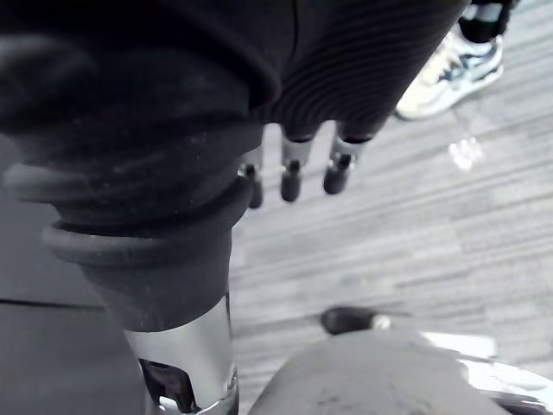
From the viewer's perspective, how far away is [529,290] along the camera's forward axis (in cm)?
44.4

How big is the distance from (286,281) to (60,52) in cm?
59.6

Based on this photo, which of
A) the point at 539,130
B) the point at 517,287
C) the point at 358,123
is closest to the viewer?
the point at 358,123

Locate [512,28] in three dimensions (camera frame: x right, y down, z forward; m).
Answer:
(0.552, -0.427, 0.575)

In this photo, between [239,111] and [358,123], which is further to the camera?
[358,123]

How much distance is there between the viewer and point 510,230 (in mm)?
477

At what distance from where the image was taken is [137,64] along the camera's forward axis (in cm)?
4.0

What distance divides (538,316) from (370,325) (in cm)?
27.3

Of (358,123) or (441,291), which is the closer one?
(358,123)

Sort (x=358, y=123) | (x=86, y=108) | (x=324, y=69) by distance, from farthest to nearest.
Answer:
(x=358, y=123), (x=324, y=69), (x=86, y=108)

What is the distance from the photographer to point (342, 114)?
0.088m

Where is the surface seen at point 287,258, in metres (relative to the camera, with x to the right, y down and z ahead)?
(0.041, 0.098, 0.615)

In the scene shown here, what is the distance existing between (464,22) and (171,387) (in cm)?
67.2

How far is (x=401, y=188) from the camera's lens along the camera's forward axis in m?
0.566

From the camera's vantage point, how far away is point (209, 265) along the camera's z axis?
0.231ft

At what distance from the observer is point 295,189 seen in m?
0.193

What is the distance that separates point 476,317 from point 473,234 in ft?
0.496

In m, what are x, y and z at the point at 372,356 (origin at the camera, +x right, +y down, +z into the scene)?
(0.050, 0.067, 0.126)

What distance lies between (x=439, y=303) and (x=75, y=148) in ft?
1.938

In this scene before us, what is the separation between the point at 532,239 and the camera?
461 mm

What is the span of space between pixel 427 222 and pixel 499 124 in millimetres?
253

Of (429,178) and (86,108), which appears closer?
(86,108)

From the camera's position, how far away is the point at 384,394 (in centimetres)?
9.7
